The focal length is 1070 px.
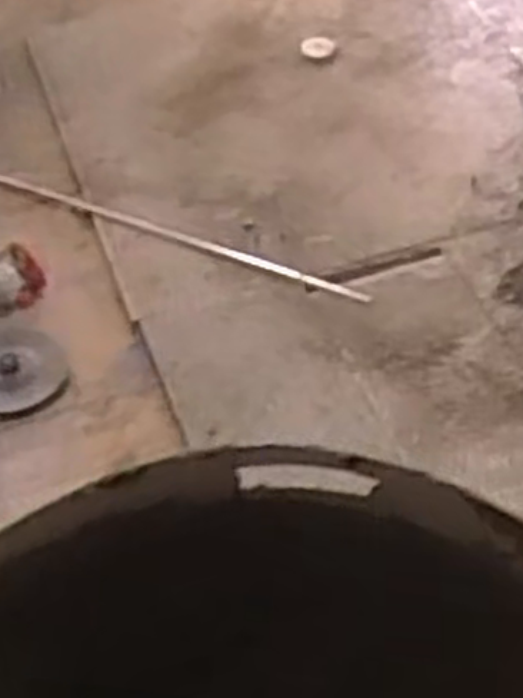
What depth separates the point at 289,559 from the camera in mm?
993

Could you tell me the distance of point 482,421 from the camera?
133.4 centimetres

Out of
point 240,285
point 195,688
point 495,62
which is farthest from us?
point 495,62

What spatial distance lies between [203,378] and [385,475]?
62.4 centimetres

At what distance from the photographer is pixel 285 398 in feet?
4.467

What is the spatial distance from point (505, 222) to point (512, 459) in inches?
16.67

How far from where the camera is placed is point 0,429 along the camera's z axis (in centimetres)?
133.2

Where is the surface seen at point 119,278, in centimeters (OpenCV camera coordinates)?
(-19.1, -9.3, 150.3)

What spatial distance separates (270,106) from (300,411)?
0.605 meters

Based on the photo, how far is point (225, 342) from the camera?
142.0 cm

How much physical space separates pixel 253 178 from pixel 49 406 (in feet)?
1.613

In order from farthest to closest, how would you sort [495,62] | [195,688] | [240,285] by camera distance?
[495,62]
[240,285]
[195,688]

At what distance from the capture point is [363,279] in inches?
58.69

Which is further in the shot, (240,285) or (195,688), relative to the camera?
(240,285)

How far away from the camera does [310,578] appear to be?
997 millimetres

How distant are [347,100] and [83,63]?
428mm

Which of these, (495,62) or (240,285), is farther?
(495,62)

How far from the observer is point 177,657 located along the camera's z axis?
97.0cm

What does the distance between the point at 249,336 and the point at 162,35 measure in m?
0.657

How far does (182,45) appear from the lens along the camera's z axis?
1822mm

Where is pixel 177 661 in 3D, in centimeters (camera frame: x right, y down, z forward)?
(-7.8, 28.8, 97.0)

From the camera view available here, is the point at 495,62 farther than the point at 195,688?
Yes

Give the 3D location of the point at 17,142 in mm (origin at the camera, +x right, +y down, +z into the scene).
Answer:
(-358, -301, 1677)
